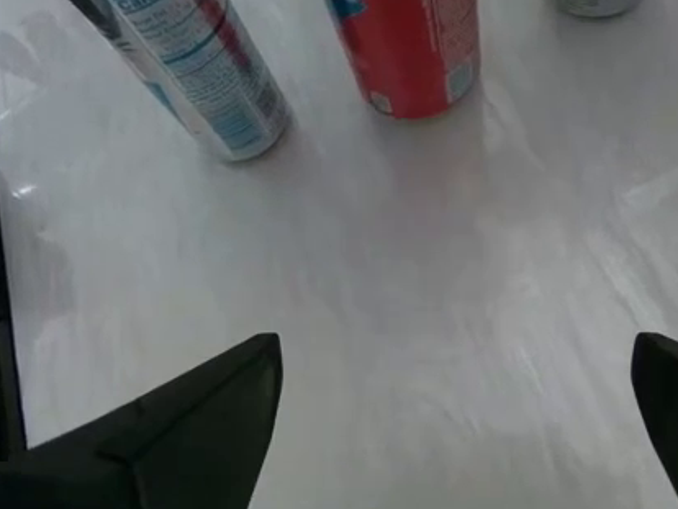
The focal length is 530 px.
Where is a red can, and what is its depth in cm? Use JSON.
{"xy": [405, 17], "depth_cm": 21.7}
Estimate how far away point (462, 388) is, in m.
0.23
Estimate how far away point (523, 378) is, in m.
0.23
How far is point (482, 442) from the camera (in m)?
0.22
